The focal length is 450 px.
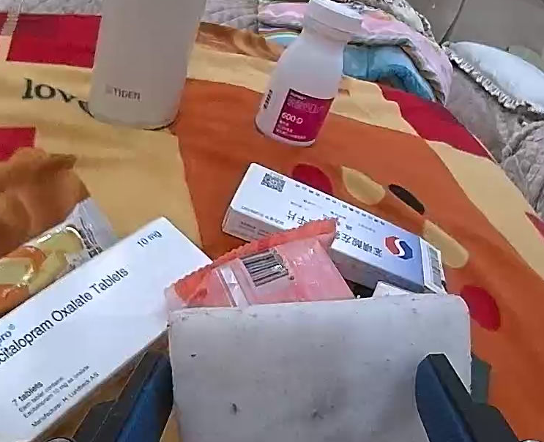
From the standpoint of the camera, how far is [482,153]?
48.3cm

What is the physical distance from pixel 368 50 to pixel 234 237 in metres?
0.819

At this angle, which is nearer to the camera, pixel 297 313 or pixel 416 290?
pixel 297 313

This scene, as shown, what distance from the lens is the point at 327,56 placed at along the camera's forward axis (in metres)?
0.298

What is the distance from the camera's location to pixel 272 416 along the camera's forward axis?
0.336 ft

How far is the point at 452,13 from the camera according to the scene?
1.522 meters

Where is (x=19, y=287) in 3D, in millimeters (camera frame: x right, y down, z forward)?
(-96, 23, 151)

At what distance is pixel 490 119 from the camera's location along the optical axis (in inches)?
47.01

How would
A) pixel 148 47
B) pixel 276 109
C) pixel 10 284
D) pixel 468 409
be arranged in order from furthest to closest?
pixel 276 109
pixel 148 47
pixel 10 284
pixel 468 409

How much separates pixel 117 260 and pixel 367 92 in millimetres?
383

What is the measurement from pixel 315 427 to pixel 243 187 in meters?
0.151

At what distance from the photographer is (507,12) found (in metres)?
1.548

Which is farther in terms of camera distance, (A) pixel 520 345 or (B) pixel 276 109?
(B) pixel 276 109

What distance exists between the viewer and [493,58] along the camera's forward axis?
1441mm

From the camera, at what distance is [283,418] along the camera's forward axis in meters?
0.103

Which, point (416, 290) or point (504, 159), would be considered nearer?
point (416, 290)

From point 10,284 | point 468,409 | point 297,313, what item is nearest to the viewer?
point 468,409

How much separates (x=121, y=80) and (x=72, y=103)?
42mm

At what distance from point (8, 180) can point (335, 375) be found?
194 millimetres

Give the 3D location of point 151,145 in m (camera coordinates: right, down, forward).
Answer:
(-0.073, -0.046, 0.267)

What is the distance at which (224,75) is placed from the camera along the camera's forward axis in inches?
14.89

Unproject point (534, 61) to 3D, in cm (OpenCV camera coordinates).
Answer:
(104.6, -67.0, 152.5)

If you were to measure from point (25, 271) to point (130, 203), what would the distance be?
0.079 meters
